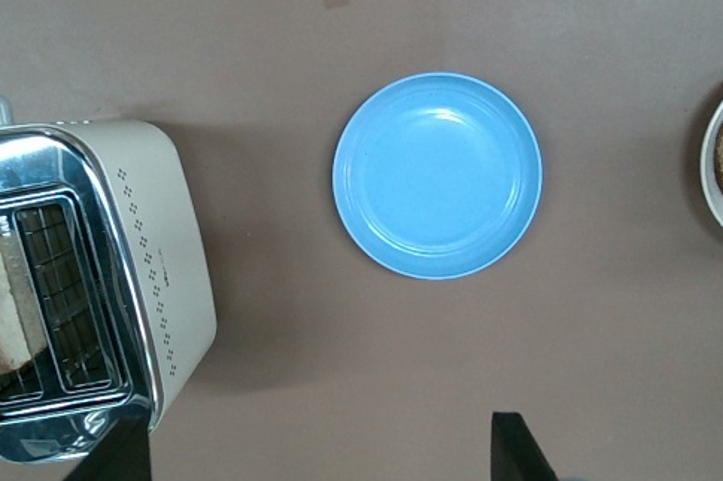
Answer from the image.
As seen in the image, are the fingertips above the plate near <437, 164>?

no

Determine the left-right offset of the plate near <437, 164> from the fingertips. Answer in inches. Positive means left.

-3.3

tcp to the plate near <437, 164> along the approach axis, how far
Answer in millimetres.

407

